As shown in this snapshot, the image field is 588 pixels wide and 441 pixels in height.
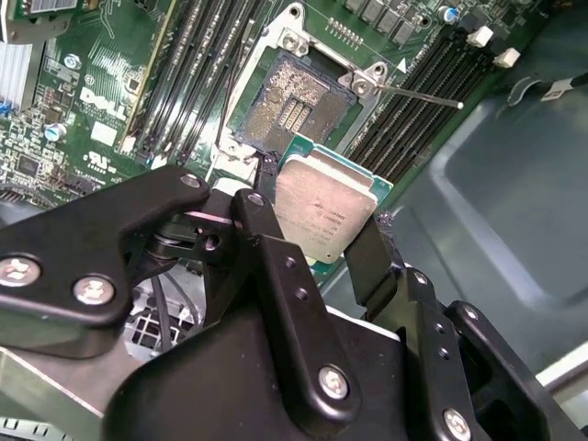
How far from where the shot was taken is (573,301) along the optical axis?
12.6 cm

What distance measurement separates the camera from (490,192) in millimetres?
186

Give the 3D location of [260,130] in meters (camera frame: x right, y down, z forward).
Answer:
(-0.019, -0.052, 0.218)

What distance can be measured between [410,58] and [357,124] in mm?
46

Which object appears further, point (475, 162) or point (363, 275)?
point (475, 162)

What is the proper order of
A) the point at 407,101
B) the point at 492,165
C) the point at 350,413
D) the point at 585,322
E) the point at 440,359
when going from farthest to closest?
the point at 407,101 → the point at 492,165 → the point at 585,322 → the point at 440,359 → the point at 350,413

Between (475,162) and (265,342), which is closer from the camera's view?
(265,342)

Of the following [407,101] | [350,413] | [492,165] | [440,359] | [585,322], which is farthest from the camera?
[407,101]

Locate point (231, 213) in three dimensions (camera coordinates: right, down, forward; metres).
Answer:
(-0.019, -0.001, 0.111)

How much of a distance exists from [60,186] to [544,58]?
0.968 feet

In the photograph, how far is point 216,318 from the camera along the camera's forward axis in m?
0.10

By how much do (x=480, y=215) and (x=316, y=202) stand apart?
9.5 centimetres

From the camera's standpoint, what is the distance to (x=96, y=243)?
0.233 ft

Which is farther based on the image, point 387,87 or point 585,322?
point 387,87

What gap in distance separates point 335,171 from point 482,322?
0.243 ft

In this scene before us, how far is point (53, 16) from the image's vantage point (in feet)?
0.51

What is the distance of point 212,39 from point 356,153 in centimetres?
10.6

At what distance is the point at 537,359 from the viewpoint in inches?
4.80

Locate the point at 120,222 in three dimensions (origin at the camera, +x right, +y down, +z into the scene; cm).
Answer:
(-3.8, 0.1, 7.9)

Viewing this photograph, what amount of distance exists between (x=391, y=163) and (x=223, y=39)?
4.83 inches

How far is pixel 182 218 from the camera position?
10.0 centimetres

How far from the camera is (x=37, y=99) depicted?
0.682ft

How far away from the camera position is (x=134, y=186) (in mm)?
93
